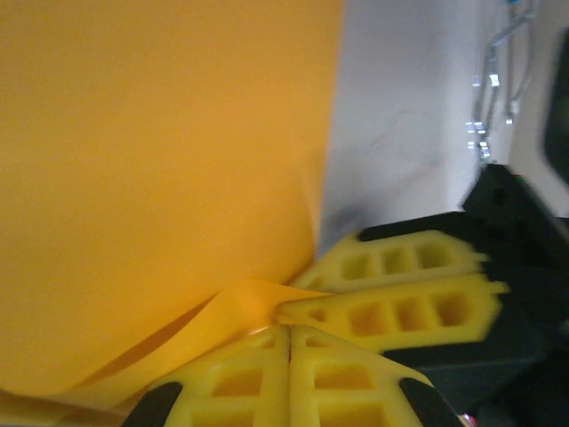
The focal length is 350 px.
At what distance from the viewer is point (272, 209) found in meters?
0.11

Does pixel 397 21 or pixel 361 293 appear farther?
pixel 397 21

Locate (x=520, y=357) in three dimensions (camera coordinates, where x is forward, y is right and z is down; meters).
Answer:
(0.083, 0.056, 0.034)

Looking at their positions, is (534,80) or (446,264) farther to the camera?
(534,80)

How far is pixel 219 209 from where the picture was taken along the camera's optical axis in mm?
90

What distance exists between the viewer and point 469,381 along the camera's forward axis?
0.09 m

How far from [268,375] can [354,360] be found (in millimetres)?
18

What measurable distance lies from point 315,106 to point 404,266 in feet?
0.20

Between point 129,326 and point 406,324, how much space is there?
0.07 m

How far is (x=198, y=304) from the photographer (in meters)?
0.09

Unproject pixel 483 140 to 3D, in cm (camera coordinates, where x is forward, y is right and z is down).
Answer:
(32.8, 18.7, -6.8)

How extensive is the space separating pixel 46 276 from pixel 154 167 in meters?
0.03

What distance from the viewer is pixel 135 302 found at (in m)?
0.07

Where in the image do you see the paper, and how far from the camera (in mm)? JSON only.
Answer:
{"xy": [160, 160], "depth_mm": 74}

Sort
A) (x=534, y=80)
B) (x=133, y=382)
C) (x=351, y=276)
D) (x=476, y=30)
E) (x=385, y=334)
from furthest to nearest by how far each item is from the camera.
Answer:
(x=534, y=80), (x=476, y=30), (x=351, y=276), (x=385, y=334), (x=133, y=382)

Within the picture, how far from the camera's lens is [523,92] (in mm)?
471

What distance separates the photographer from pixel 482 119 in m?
0.31

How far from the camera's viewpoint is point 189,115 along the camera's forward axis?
0.255 ft
